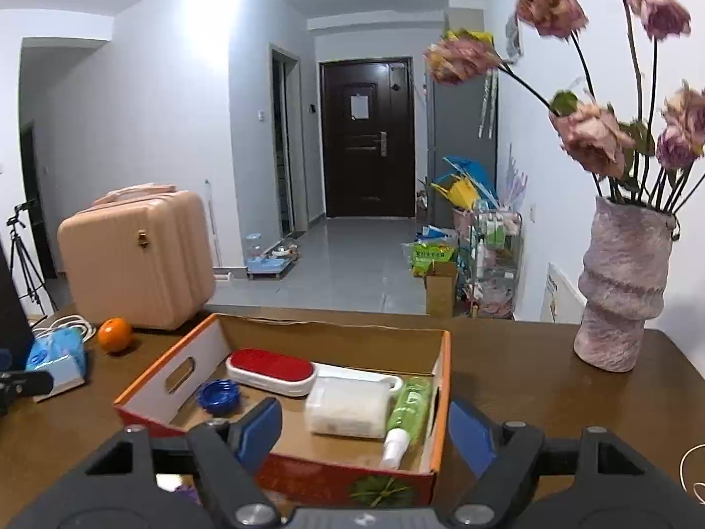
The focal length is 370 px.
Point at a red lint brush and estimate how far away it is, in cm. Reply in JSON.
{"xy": [271, 372], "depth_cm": 45.3}
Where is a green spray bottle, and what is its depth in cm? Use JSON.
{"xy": [408, 414], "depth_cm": 37.5}
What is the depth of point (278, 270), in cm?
293.2
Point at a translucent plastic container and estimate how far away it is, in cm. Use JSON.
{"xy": [348, 407], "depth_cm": 38.0}
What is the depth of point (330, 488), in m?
0.29
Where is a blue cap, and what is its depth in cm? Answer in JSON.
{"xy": [220, 395], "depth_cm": 42.2}
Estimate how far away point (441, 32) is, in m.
3.54
